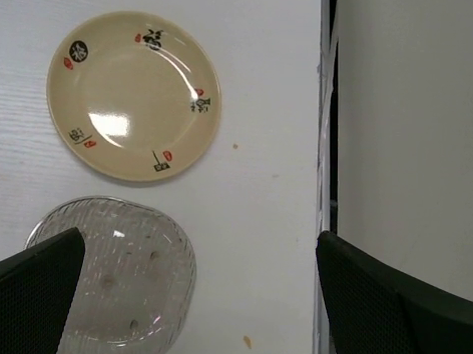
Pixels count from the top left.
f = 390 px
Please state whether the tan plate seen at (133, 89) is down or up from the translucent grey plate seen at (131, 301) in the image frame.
up
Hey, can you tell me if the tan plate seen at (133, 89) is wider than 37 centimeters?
no
